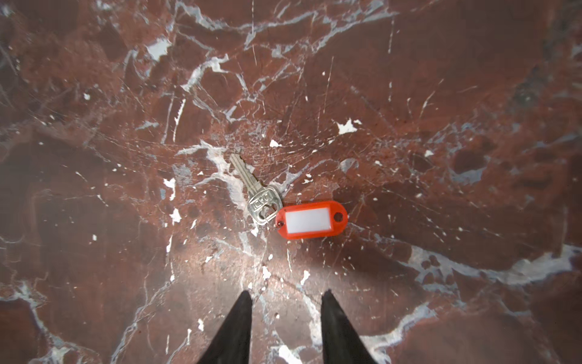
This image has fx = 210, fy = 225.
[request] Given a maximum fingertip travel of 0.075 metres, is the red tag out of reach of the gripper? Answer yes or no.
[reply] No.
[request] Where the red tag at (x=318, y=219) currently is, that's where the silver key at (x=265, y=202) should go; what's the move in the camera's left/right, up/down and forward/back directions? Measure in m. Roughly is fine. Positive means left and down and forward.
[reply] -0.04, 0.01, -0.01
